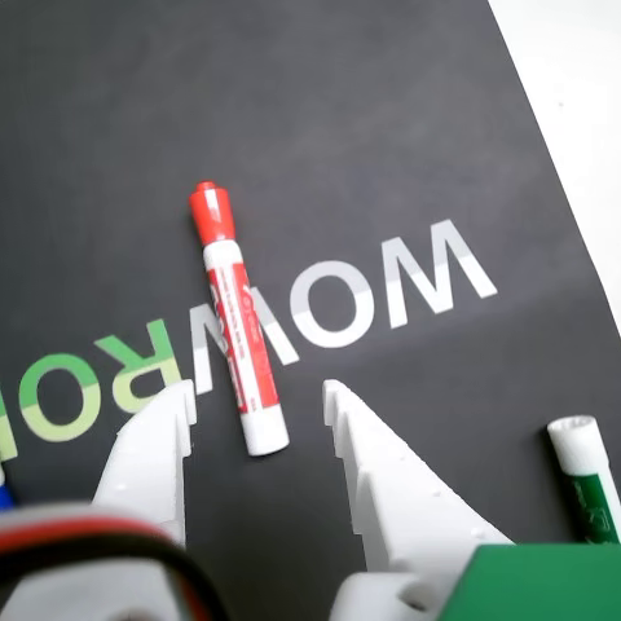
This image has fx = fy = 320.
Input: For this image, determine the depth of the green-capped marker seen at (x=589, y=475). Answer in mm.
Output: It's roughly 151 mm from the lens.
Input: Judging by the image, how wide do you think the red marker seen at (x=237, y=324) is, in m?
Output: Close to 0.019 m.
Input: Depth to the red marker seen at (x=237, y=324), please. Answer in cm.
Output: 16.3 cm, roughly.
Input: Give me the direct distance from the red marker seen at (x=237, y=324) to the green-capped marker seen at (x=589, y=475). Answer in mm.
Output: That's roughly 185 mm.
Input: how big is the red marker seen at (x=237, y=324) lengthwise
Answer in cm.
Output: I'd guess 14.6 cm.
